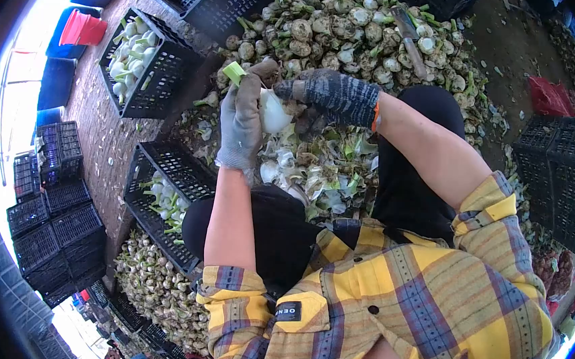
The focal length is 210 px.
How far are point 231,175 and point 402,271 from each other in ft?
0.81

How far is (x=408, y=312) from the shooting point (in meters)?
0.16

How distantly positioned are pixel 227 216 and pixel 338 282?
17.6cm

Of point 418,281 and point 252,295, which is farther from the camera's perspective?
point 252,295

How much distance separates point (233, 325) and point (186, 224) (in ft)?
0.66

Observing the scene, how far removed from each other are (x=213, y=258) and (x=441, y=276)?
290 millimetres

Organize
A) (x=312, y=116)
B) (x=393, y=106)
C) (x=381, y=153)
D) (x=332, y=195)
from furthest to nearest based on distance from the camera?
(x=332, y=195) > (x=381, y=153) > (x=312, y=116) > (x=393, y=106)

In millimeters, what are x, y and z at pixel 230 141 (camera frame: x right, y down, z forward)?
(-70, -46, 244)

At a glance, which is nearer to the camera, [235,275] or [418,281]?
[418,281]

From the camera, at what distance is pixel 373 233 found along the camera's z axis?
339 mm

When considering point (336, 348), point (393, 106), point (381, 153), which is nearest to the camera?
point (336, 348)

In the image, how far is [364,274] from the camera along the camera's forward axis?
0.23 metres

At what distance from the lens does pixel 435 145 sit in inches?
7.48

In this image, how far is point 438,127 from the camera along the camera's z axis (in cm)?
19.5

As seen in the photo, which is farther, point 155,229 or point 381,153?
point 155,229

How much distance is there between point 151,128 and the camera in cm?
75.2

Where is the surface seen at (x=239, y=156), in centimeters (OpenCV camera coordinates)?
(-6.0, -2.9, 25.3)

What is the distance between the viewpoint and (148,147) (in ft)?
2.13

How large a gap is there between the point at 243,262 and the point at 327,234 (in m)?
0.19

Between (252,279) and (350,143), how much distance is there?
496 millimetres

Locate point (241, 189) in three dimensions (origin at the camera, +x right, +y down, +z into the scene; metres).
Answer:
(-0.061, 0.013, 0.275)

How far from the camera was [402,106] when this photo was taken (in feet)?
0.66

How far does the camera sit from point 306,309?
20.8 centimetres
